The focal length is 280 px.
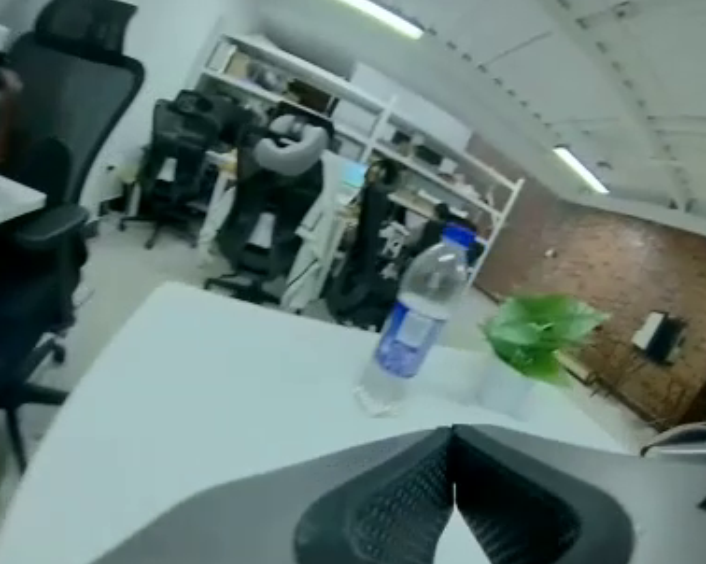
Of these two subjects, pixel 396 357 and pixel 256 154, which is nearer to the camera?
pixel 396 357

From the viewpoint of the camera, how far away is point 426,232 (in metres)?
2.23

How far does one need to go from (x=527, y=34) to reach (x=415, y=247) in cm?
236.1

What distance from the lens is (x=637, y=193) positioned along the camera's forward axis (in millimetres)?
2793

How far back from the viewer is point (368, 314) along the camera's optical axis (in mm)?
1470

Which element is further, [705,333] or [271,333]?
[705,333]

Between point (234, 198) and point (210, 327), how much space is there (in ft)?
4.01

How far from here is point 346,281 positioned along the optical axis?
4.746ft

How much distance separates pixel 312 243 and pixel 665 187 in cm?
461.7

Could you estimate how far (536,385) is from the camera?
0.51 metres

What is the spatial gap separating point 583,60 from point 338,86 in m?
2.62

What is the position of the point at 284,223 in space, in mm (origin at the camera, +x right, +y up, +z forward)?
(-341, 287, 1429)

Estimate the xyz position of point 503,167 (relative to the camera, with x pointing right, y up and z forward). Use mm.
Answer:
(2374, 1952, 3979)

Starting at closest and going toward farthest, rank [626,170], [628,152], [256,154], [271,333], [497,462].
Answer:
1. [497,462]
2. [271,333]
3. [256,154]
4. [628,152]
5. [626,170]

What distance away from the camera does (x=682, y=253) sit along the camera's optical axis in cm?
214.7

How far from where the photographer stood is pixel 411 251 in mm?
2449

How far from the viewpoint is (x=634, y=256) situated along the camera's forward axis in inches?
109.54

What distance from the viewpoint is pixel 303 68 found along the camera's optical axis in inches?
112.10

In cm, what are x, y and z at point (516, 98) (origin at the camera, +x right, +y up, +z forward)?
(198.1, 249.4, 287.8)

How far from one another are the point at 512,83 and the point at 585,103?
0.94 m

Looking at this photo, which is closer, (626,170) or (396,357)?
(396,357)

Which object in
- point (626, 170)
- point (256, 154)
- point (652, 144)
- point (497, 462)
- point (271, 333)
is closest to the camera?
point (497, 462)

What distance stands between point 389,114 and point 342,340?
3152 mm
